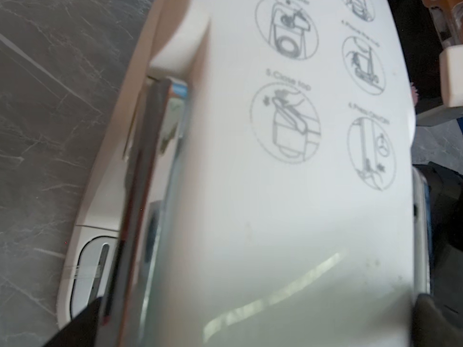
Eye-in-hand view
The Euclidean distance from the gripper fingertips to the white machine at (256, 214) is 4 centimeters.
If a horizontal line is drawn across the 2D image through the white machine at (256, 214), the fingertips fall below it.
